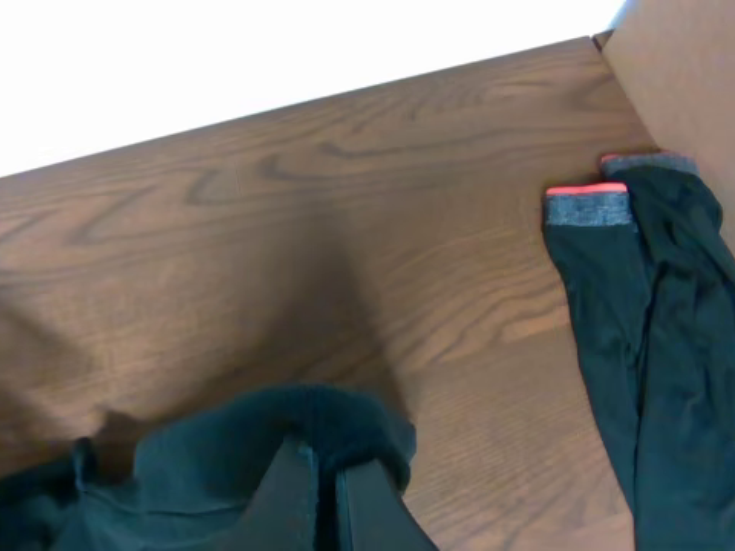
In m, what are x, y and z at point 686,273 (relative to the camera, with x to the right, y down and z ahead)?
(0.325, -0.002, 0.532)

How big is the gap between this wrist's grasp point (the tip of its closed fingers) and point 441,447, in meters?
0.423

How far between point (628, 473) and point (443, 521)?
183mm

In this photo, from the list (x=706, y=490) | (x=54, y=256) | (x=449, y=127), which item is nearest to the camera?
(x=706, y=490)

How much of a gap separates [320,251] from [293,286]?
50 millimetres

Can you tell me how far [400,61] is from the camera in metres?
0.600

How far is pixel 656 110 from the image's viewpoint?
613 mm

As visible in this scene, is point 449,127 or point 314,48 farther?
point 449,127

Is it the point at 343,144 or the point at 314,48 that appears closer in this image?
the point at 314,48

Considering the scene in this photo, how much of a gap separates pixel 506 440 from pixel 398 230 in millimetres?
243

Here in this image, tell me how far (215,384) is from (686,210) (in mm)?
520

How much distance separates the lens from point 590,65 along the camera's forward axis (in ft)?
2.169

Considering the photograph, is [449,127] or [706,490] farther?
[449,127]

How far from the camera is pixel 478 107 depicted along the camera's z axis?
2.057 ft

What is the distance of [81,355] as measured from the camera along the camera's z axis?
1.611 feet

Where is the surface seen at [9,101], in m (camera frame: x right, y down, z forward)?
(-0.350, -0.170, 0.455)

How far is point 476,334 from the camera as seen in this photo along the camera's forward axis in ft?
1.735

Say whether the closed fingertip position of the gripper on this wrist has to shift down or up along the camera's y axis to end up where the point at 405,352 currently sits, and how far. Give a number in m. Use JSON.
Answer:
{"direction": "down", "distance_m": 0.045}

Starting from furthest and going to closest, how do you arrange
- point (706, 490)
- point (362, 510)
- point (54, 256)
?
point (54, 256)
point (706, 490)
point (362, 510)

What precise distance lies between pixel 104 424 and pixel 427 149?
46.5 cm

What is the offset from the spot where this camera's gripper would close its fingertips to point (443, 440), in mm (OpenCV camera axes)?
(81, 126, 396)

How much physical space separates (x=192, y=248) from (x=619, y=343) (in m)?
0.460

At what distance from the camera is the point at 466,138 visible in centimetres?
61.0

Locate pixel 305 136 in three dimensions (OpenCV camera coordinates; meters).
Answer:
(-0.076, -0.167, 0.596)

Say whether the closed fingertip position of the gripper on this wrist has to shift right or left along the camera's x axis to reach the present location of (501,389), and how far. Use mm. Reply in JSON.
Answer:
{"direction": "right", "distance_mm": 141}

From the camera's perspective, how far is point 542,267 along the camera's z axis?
1.836 ft

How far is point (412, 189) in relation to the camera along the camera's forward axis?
1.910 ft
